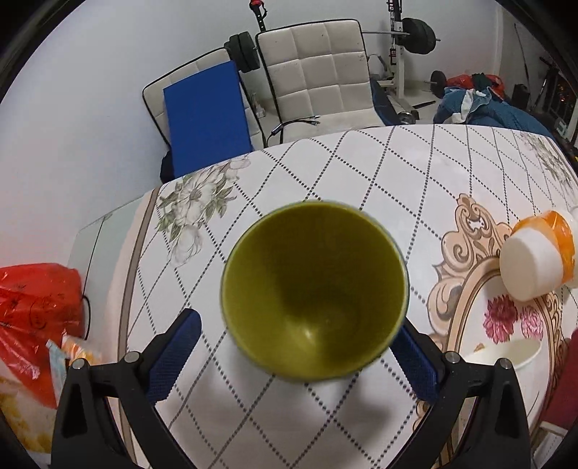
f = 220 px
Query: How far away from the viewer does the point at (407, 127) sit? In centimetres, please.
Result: 24.5 cm
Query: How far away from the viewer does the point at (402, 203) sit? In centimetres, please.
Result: 19.7 cm
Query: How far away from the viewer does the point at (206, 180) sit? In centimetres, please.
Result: 27.9 cm
